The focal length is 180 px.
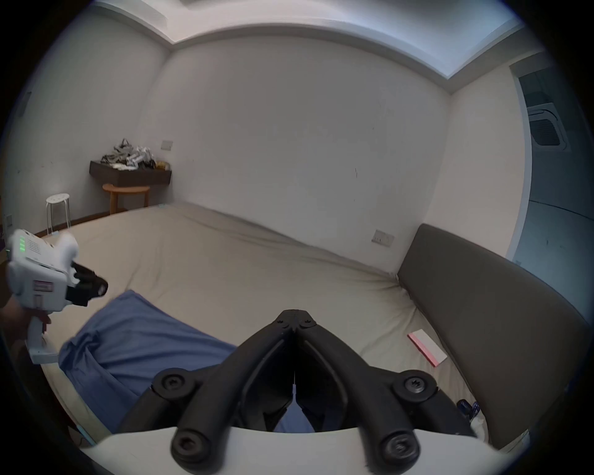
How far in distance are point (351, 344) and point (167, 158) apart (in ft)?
6.781

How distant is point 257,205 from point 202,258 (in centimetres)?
73.4

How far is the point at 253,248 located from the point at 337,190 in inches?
28.91

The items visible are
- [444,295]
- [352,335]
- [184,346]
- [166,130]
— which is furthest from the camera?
[166,130]

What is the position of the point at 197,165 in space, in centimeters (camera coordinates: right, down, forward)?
(-89.1, -64.4, 132.5)

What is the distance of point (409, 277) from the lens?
1.110m

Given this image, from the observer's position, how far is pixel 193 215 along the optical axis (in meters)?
1.155

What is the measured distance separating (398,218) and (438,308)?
2.467 feet

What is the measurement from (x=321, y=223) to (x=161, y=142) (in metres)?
1.837

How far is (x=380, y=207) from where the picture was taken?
123.5 centimetres

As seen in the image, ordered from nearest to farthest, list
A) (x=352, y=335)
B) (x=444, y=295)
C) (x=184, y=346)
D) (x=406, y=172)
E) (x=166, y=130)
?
(x=184, y=346) → (x=352, y=335) → (x=444, y=295) → (x=406, y=172) → (x=166, y=130)

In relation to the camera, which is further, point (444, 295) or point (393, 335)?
point (444, 295)

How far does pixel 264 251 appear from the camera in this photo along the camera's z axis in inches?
39.18

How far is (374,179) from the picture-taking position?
1188mm

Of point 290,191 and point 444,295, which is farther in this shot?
point 290,191

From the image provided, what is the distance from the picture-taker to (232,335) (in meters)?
0.422

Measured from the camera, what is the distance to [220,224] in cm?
116.3

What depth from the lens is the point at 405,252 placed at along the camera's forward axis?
4.226 ft

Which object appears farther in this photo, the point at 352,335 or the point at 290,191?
the point at 290,191

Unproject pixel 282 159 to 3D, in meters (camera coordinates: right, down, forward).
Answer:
(-0.107, -0.589, 1.238)

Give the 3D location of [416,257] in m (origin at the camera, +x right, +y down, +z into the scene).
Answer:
(0.881, 0.143, 1.100)

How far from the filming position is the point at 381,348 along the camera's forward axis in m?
0.518

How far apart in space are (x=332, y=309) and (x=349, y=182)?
3.016 ft
